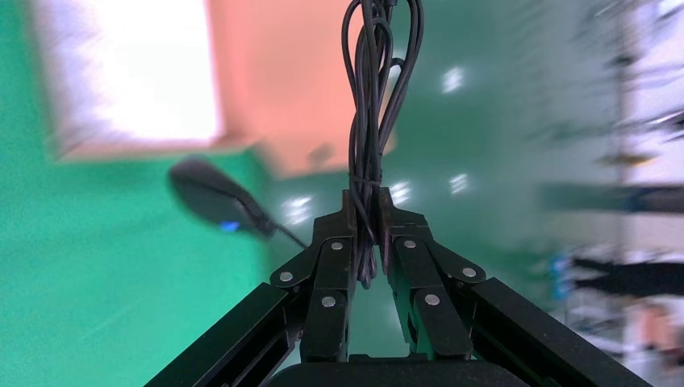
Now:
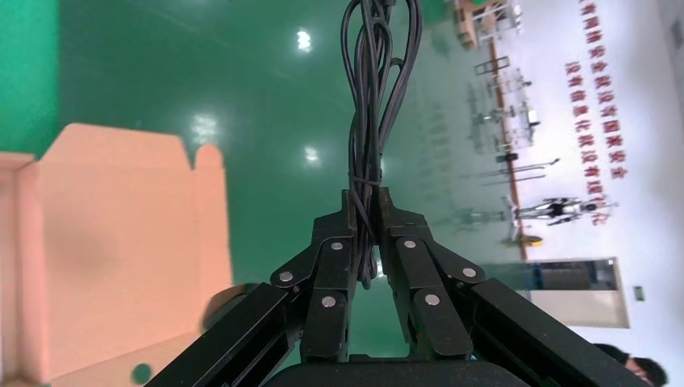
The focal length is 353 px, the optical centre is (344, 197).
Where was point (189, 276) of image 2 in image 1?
[343, 88]
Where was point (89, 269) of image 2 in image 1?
[268, 58]
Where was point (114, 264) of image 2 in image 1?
[286, 59]
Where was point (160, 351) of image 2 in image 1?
[323, 152]
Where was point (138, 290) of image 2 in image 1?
[305, 89]
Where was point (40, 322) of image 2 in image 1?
[237, 97]
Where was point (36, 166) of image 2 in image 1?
out of view
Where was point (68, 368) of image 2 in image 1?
[260, 142]
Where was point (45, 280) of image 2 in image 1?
[238, 58]
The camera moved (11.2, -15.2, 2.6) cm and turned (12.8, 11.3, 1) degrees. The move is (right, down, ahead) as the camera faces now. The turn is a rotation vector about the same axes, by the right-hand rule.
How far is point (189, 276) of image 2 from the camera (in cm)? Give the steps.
Same point in image 1: (343, 88)
Lens distortion: small
With the camera's turn undone = (343, 88) rotated by (-12.8, -11.3, -1) degrees = (272, 170)
Shift in y = 170 - 276 = -106 px
Pixels from centre = 170 - 197 = -27 px
Depth = (focal length * move down - pixels from centre * move ahead) / shift = (353 * (-15.2) - (-27) * 2.6) / (-106) = (-5365.6 - (-70.2)) / (-106) = -5295.4 / (-106) = 50.0 cm
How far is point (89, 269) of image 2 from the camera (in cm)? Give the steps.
Same point in image 1: (268, 58)
Lens distortion: small
With the camera's turn undone = (268, 58) rotated by (-12.8, -11.3, -1) degrees = (196, 139)
Shift in y = 139 - 269 = -130 px
Pixels from centre = 139 - 197 = -58 px
Depth = (focal length * move down - pixels from centre * move ahead) / shift = (353 * (-15.2) - (-58) * 2.6) / (-130) = (-5365.6 - (-150.8)) / (-130) = -5214.8 / (-130) = 40.1 cm
